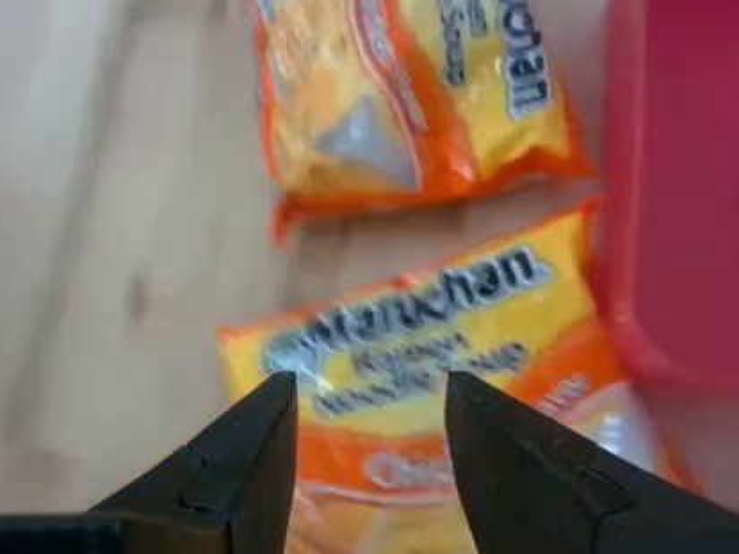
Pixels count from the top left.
[INFO] the spot at column 342, row 285 z-depth (millimetres): 225
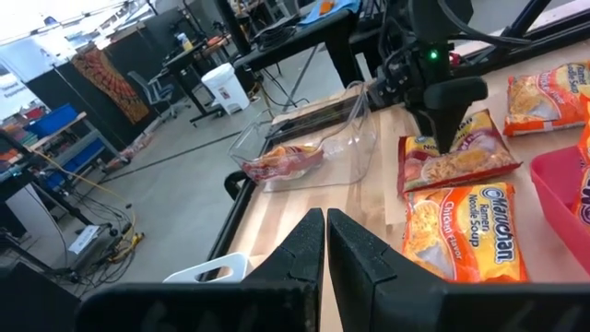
[INFO] the spot at column 356, row 27 z-depth (millimetres): 974
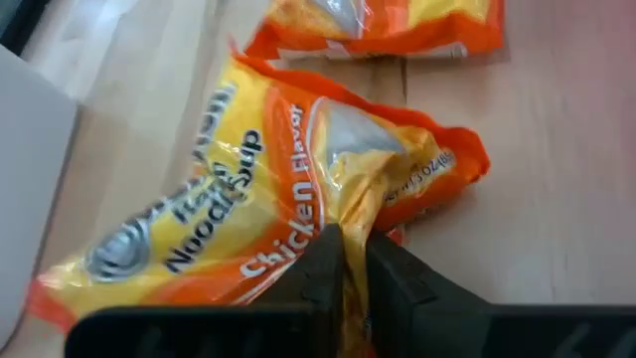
[INFO] the spot at column 273, row 17 z-depth (millimetres): 154
